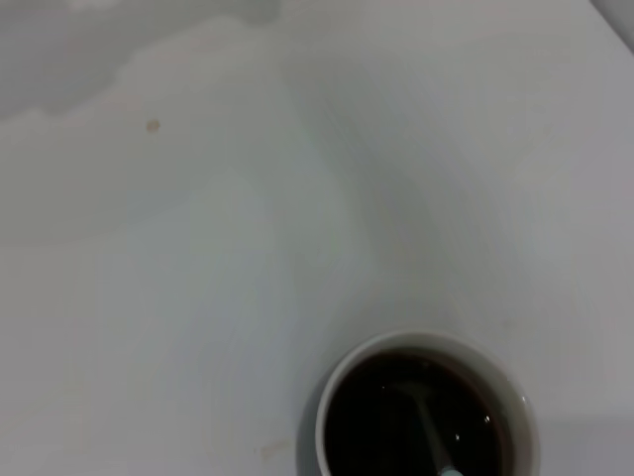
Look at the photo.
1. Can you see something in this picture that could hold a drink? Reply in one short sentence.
Yes, there is a white cup near the bottom edge.
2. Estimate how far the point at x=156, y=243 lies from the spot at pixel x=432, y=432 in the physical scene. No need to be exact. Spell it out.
seventeen centimetres
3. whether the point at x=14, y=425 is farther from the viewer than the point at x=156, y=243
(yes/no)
no
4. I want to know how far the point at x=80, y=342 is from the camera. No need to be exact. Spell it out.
thirty centimetres
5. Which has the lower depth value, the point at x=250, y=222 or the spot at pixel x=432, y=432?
the spot at pixel x=432, y=432
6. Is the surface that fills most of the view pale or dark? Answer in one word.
Pale
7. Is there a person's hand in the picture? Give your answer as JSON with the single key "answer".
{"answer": "no"}
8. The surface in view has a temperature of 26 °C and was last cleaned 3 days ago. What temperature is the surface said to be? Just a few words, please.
26 °C
